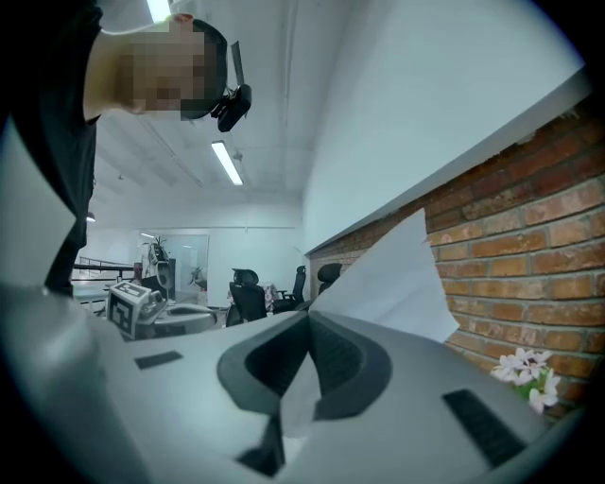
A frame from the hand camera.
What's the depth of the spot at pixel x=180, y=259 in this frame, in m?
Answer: About 3.21 m.
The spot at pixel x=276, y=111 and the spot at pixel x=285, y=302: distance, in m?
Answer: Close to 3.27 m.
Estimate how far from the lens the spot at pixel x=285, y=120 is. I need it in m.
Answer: 1.77 m or so.
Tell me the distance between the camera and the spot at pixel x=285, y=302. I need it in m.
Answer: Its depth is about 2.67 m.
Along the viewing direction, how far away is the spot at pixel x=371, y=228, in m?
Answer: About 0.90 m from the camera.
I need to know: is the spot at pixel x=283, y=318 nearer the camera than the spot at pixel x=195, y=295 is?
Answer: yes
